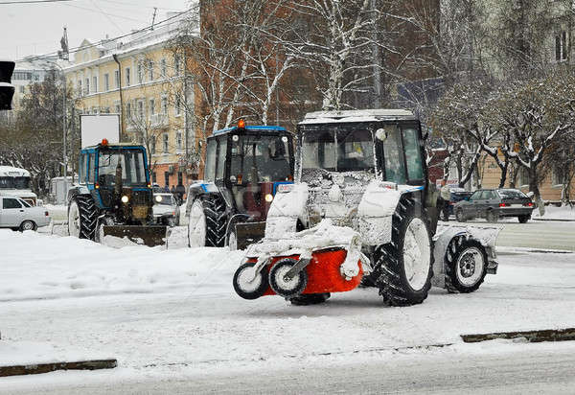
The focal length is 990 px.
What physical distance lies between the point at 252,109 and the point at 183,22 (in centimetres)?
583

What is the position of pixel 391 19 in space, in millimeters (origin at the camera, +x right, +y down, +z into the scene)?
(4931, -8430, 46750)

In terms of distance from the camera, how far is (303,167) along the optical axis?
43.2 feet

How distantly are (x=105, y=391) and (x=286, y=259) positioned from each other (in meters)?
3.89

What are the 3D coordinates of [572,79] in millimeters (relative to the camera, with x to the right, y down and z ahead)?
(11532, -4787, 39875)

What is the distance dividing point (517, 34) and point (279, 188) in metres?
42.0

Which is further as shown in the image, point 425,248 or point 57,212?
point 57,212

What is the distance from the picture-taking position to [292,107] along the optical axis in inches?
1906

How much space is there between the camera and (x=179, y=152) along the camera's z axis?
77.4 meters

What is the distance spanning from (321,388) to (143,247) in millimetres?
13576

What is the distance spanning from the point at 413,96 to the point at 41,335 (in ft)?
136

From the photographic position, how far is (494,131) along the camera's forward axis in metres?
46.1

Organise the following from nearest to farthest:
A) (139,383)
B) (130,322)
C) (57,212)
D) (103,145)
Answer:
(139,383) → (130,322) → (103,145) → (57,212)

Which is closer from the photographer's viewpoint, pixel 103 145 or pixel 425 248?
pixel 425 248

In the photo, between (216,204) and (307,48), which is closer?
(216,204)

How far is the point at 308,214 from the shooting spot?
12695 mm

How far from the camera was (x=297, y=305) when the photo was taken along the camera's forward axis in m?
12.8

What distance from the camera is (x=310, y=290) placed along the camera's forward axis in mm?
11367

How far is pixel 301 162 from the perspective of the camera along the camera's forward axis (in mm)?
13195

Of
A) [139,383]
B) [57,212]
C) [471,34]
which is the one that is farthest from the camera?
[57,212]

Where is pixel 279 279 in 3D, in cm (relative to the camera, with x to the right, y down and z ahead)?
(-9, 93, 1120)

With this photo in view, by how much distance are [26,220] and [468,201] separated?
18238 mm

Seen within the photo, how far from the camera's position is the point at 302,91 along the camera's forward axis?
47.5m
